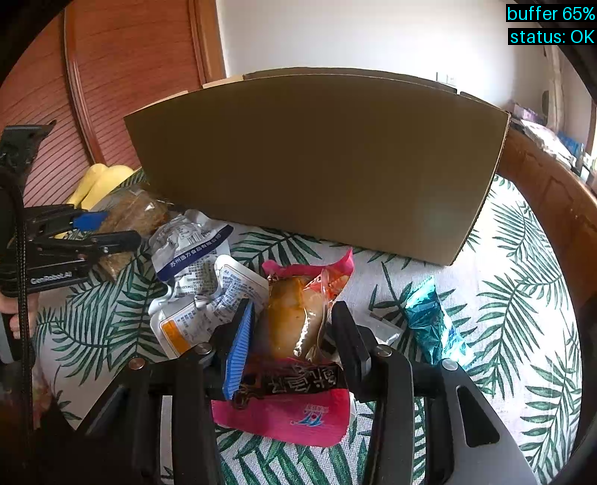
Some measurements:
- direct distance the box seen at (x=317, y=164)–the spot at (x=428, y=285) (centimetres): 10
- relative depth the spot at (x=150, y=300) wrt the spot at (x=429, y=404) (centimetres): 10
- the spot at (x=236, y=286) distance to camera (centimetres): 14
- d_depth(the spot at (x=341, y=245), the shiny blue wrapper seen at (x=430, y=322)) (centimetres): 7
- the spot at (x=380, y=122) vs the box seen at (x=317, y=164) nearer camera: spot at (x=380, y=122)
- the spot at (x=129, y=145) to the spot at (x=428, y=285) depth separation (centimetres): 56
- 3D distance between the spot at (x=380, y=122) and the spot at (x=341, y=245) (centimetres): 10
